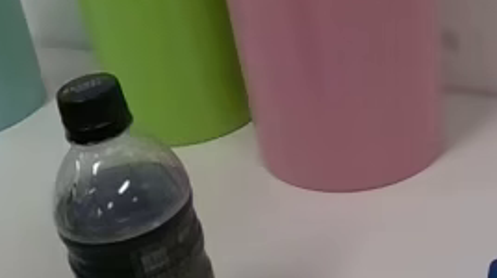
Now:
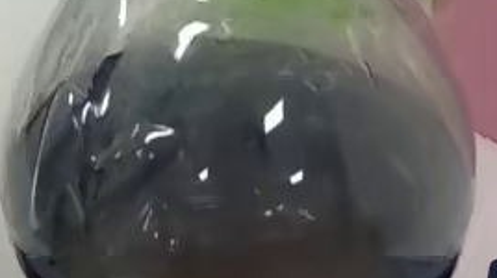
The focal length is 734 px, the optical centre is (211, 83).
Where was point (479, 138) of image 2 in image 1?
[289, 186]
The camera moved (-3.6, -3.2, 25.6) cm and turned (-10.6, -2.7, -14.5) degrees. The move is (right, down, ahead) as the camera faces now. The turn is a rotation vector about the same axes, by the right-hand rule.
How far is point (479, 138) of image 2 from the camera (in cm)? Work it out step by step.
Match in image 1: (289, 186)
Lens distortion: small
Corrected for the turn = (289, 186) rotated by (10.6, 2.7, 14.5) degrees = (312, 72)
Shift in x = 312 - 479 = -167 px
Pixels from centre = 312 - 211 = 101 px
Depth = (focal length * move right - pixels from centre * move ahead) / shift = (734 * (-3.6) - 101 * 25.6) / (-167) = (-2642.4 - 2585.6) / (-167) = -5228 / (-167) = 31.3 cm
